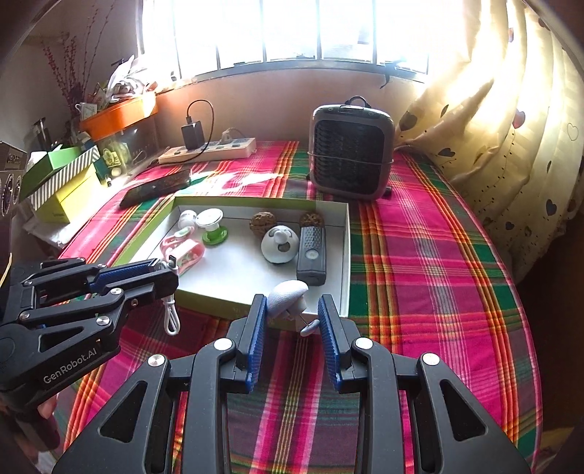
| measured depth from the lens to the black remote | 20 centimetres |
